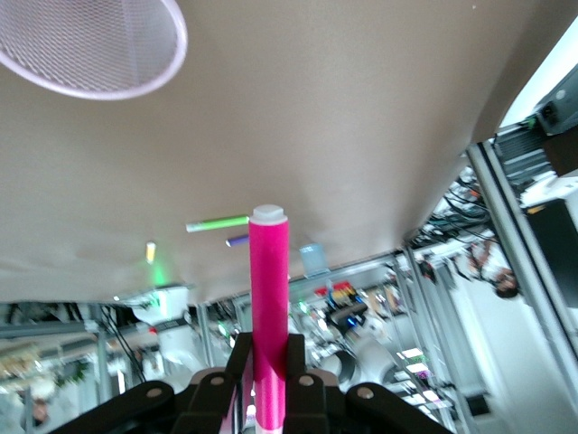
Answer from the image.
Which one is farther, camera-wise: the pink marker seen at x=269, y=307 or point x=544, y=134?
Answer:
Point x=544, y=134.
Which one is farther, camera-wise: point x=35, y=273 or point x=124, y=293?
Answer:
Point x=124, y=293.
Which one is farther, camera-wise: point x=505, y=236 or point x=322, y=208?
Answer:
Point x=322, y=208.
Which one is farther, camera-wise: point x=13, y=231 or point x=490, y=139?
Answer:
Point x=490, y=139.
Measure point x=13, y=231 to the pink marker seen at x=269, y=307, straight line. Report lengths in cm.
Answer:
60.5cm.
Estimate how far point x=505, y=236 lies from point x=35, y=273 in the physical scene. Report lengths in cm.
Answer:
94.6cm.
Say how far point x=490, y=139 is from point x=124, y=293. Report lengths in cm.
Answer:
113.9cm.
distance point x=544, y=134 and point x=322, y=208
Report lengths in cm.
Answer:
45.5cm.
